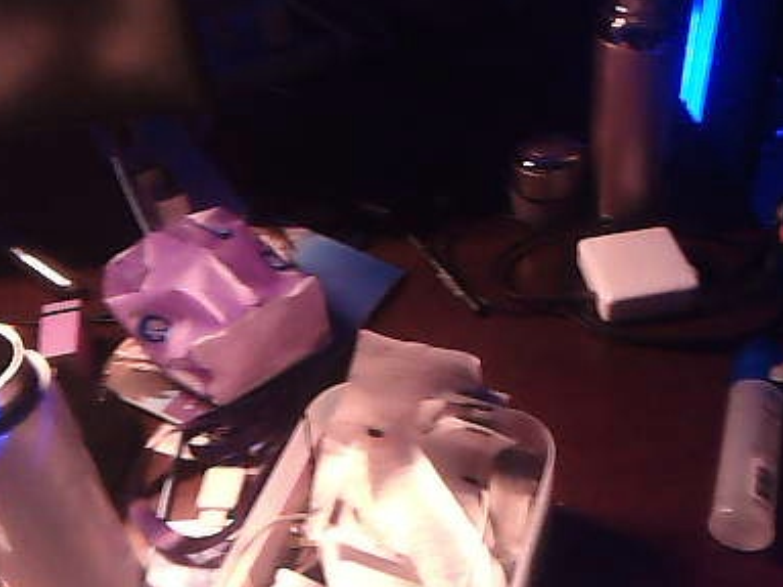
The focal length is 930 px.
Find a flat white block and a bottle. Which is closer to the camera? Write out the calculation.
Flat white block: at (640, 273), depth ~ 73.4 cm
Bottle: at (747, 463), depth ~ 58.3 cm
Depths: 58.3 < 73.4
Closer to the camera: bottle
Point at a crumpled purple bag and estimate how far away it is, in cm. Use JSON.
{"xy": [211, 299], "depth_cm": 63.3}
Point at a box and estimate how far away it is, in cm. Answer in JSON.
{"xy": [534, 520], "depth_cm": 50.5}
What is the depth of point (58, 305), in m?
0.699
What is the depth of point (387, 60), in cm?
105.4
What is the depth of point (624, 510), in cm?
59.8
